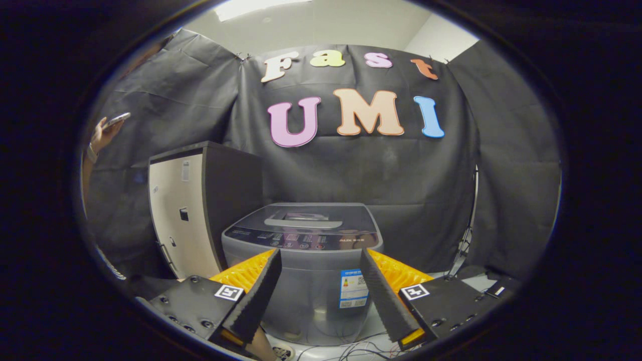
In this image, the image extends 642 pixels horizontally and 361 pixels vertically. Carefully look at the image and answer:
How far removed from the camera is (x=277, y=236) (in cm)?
33.4

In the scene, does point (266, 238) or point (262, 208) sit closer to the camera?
point (266, 238)

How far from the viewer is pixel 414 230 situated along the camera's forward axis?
2.374 ft

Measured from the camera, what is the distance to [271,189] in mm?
818

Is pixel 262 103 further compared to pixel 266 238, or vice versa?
pixel 262 103

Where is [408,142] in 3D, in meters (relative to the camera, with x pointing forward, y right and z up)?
(0.705, 0.411, 0.253)

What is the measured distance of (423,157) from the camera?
0.700 m

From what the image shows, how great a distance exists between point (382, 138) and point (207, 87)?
1036mm

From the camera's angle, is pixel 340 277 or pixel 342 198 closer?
pixel 340 277

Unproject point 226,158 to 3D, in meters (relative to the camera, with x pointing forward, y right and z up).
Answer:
(0.362, -0.251, 0.085)

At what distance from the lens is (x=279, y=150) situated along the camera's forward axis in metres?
0.794

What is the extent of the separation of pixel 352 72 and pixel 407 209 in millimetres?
906

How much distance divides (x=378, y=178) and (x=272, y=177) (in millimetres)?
523

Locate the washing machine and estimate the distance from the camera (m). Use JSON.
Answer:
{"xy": [306, 265], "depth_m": 0.267}

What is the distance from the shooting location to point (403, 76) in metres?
0.672

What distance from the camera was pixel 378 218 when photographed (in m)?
0.740

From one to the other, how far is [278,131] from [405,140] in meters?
0.646

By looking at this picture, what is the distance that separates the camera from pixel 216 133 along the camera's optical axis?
2.390 feet
